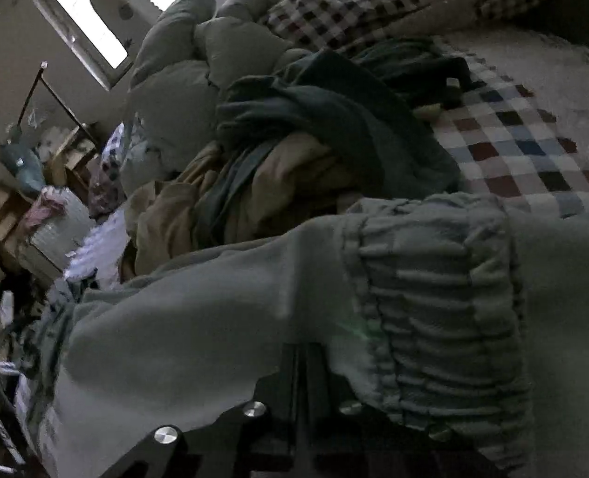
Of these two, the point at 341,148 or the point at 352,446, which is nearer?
the point at 352,446

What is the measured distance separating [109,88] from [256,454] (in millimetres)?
1782

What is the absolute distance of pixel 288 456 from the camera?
5.8cm

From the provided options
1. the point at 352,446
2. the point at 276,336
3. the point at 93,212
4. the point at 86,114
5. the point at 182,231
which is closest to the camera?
the point at 352,446

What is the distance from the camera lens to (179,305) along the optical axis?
0.146 metres

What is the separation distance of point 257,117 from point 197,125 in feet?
0.748

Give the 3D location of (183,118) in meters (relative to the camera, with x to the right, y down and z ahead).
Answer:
(-0.181, -0.203, 0.420)

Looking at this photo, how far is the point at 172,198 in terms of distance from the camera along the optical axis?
0.758ft

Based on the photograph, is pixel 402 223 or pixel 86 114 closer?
pixel 402 223

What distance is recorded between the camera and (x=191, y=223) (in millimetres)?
222

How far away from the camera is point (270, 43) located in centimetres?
42.1

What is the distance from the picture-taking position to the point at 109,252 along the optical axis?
0.580 meters

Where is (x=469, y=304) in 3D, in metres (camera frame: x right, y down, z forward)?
(0.054, 0.018, 0.075)

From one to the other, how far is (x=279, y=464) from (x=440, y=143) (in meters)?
0.271

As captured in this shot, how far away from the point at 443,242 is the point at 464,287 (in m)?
0.016

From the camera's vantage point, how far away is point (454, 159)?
0.200 m

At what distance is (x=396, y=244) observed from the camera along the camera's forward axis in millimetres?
90

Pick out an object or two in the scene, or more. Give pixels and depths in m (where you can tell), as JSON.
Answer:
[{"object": "checked bed", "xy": [518, 141], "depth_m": 0.191}, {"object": "bright window", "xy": [90, 11]}]
